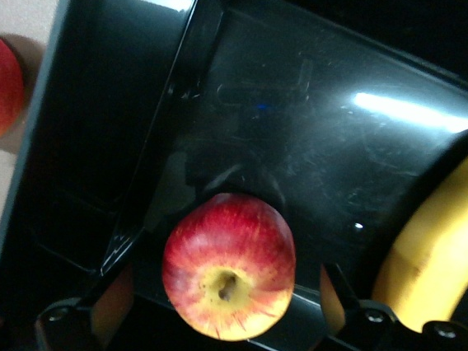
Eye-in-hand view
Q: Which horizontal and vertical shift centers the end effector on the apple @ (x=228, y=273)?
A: 2 millimetres to the right, then 10 millimetres up.
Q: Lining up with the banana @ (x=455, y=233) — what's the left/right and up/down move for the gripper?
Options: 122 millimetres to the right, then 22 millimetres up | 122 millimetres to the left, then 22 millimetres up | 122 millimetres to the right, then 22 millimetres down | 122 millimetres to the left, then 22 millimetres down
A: 122 millimetres to the right, then 22 millimetres up
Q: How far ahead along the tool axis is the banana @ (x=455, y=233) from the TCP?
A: 7 millimetres.
